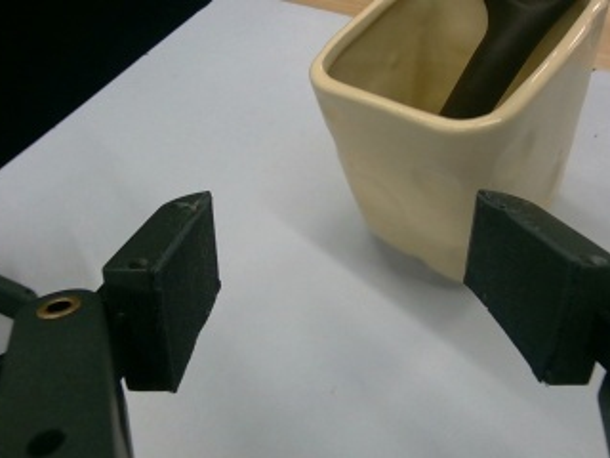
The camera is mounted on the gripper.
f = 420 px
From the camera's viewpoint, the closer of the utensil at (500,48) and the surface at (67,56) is the utensil at (500,48).
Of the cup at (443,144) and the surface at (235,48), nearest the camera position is the cup at (443,144).
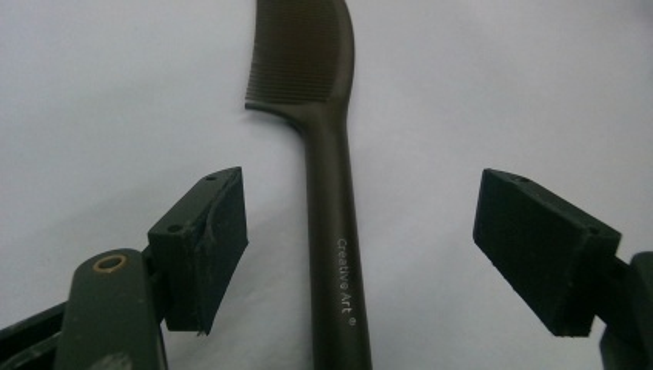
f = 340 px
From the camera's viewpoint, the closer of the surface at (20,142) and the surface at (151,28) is the surface at (20,142).
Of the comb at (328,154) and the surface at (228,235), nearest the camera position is the surface at (228,235).
